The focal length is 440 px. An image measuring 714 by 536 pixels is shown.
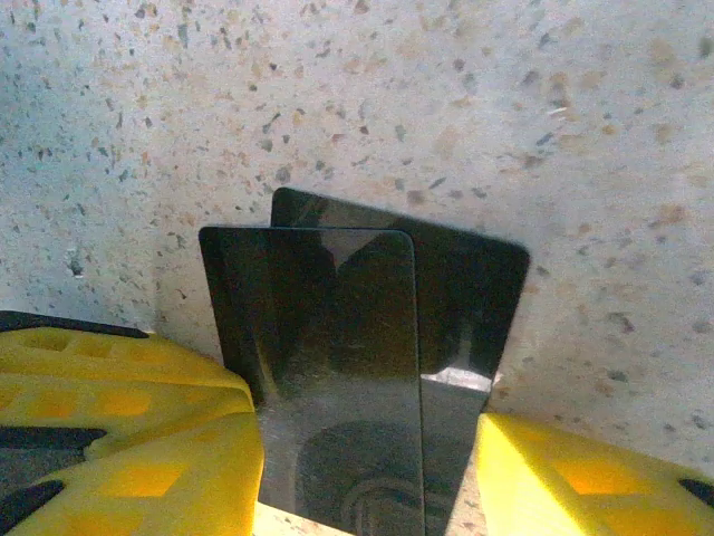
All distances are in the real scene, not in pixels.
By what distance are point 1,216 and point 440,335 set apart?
0.473ft

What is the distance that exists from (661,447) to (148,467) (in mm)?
90

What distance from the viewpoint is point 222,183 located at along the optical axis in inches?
3.91

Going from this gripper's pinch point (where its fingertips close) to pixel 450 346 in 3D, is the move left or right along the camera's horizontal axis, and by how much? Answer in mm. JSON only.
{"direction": "right", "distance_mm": 17}

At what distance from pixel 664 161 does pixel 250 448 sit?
3.50 inches

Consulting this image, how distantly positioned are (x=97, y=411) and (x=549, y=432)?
8.6 centimetres

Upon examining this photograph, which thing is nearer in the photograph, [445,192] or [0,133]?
[445,192]

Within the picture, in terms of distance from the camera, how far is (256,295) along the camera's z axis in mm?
106

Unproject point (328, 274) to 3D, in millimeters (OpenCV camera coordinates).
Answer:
(-7, 0, 96)

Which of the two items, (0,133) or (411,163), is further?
(0,133)

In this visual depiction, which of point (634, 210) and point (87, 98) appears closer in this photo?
point (634, 210)

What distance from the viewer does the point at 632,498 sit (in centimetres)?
5.9

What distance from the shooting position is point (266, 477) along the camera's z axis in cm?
12.9

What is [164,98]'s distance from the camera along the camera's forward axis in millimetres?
98

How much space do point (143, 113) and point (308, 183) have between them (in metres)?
0.046

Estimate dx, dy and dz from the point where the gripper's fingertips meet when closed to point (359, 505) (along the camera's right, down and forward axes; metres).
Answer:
(-0.001, 0.028, 0.023)

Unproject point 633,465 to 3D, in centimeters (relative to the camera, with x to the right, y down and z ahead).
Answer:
(4.2, 3.0, 6.7)

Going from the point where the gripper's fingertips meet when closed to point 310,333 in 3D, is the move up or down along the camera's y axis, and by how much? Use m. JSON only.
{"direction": "up", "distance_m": 0.020}

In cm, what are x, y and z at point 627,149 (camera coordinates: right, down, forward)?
(4.1, -1.9, 6.6)

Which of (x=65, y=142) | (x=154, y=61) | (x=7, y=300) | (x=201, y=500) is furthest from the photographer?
(x=7, y=300)

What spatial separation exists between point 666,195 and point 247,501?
9.2 cm

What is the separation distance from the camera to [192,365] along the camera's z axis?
0.374 ft

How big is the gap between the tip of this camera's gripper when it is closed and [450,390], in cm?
2.0

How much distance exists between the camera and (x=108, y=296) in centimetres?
13.1

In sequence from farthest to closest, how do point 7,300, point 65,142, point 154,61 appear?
point 7,300, point 65,142, point 154,61

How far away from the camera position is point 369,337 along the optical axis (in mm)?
97

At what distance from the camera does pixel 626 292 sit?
7.3cm
